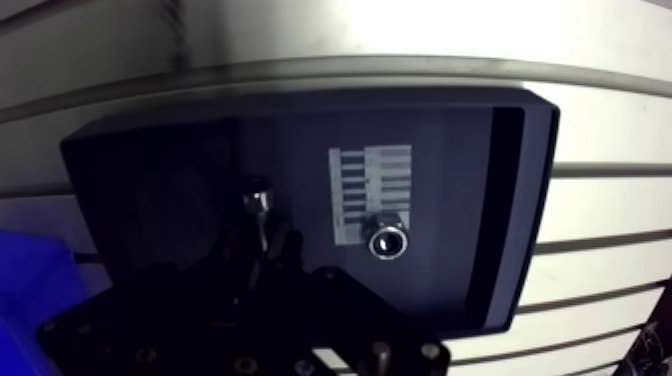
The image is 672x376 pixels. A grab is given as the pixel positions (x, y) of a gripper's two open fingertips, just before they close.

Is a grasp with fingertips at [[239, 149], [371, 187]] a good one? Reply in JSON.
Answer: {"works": false, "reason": "misses"}

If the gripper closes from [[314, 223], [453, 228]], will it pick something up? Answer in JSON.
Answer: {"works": true}

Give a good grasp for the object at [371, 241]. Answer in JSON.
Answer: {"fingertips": [[342, 239], [428, 223]]}

